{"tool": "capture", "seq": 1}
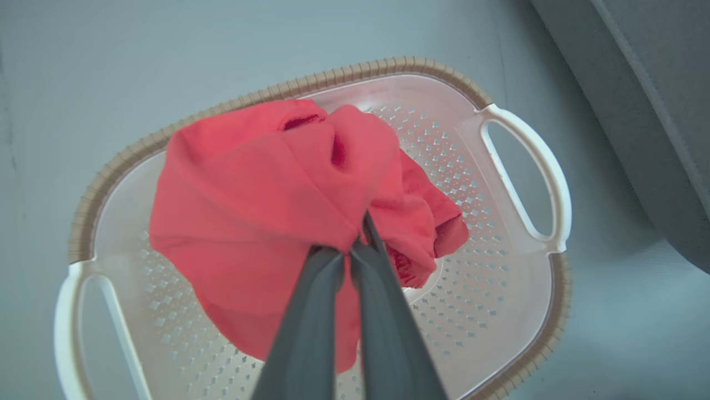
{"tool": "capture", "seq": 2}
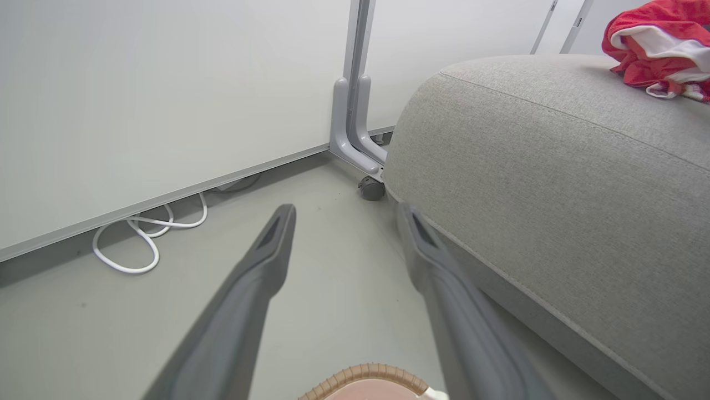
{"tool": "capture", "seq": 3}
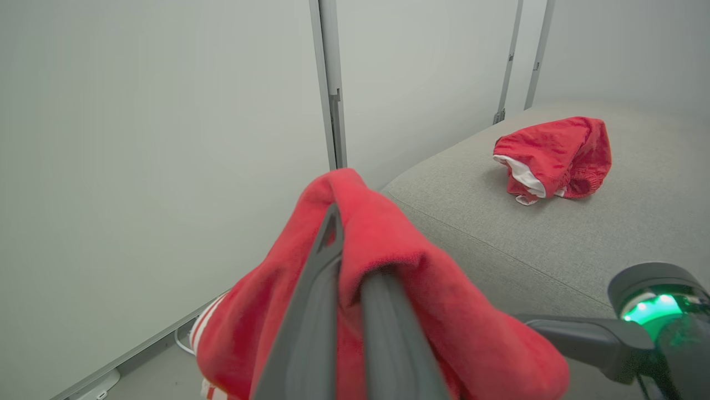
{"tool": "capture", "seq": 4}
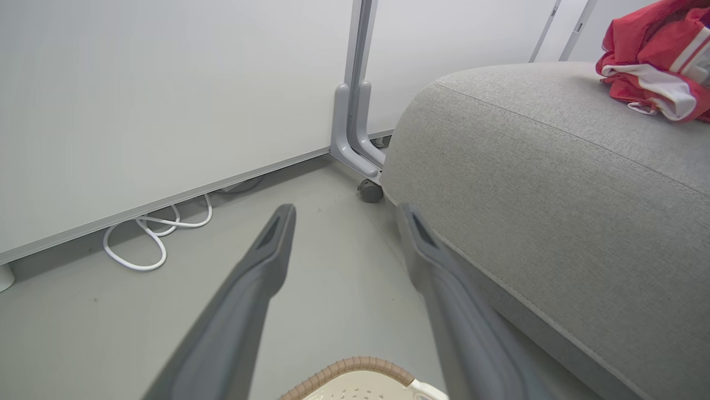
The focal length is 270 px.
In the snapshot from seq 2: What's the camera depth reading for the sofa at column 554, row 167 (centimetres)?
29.0

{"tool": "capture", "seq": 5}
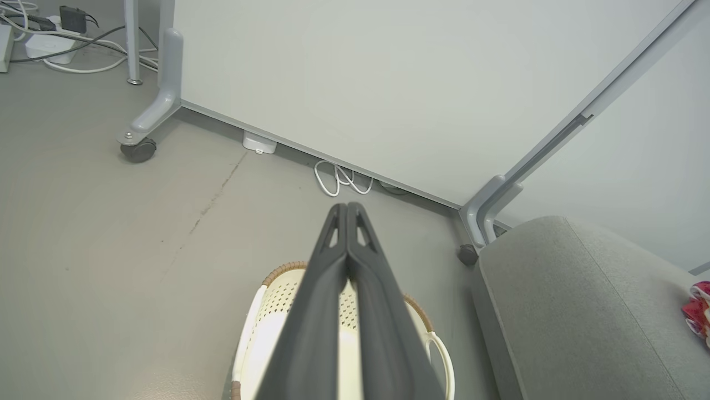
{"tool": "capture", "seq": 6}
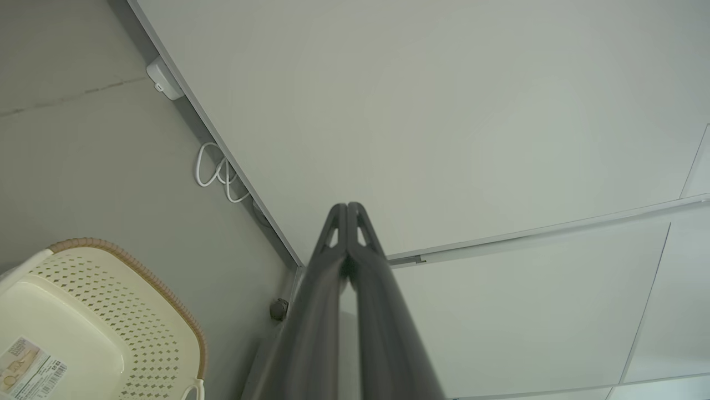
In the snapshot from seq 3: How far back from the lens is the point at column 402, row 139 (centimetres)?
99.5

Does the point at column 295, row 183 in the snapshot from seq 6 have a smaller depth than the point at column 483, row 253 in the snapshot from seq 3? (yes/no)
no

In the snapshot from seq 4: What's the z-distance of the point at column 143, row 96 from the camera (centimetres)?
39.0

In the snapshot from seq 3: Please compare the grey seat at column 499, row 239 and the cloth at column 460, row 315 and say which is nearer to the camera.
cloth

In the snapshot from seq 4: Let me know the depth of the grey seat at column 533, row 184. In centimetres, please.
31.5

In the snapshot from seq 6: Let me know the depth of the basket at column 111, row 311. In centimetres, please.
40.1

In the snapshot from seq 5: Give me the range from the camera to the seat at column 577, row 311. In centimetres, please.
44.4

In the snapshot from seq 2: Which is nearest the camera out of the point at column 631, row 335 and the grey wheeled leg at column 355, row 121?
point at column 631, row 335

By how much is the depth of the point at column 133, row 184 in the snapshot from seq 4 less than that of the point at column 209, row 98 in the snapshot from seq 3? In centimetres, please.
8.5

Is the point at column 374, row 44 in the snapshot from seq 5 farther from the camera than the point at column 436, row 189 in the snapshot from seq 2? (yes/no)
yes

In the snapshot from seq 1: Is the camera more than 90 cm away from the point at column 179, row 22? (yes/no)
no

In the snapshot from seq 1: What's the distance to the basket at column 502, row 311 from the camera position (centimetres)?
21.0

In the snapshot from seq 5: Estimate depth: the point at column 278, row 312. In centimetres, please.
48.3

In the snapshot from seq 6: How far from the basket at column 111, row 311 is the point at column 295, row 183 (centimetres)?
47.7

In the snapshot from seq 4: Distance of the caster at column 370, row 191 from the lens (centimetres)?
67.6

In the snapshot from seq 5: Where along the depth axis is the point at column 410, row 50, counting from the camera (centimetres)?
60.6

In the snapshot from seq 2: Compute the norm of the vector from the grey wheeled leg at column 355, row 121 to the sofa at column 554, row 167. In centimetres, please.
50.3

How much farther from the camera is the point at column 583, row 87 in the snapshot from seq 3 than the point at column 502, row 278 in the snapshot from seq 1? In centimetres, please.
90.4

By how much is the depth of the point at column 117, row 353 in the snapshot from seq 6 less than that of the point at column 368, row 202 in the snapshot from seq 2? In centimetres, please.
23.5

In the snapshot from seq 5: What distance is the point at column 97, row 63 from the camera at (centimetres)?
76.0

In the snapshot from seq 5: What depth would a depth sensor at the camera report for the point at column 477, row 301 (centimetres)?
66.6

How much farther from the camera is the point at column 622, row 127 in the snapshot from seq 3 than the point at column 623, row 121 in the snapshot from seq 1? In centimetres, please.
40.4

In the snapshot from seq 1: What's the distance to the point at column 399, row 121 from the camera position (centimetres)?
25.8

